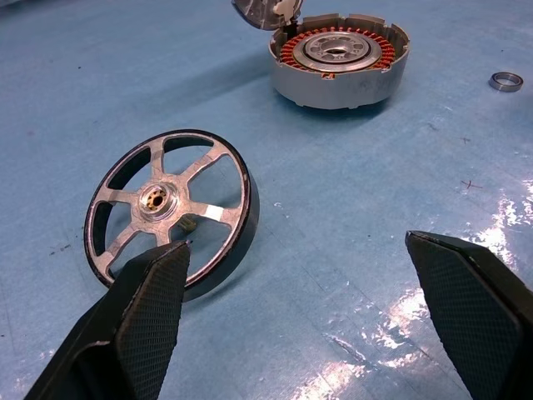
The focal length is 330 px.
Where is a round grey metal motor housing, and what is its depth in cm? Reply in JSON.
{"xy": [356, 83], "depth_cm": 20.2}
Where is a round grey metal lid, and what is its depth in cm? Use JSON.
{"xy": [263, 14], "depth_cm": 23.3}
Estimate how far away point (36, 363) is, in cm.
13.6
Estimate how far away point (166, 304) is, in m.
0.084
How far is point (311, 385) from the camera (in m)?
0.124
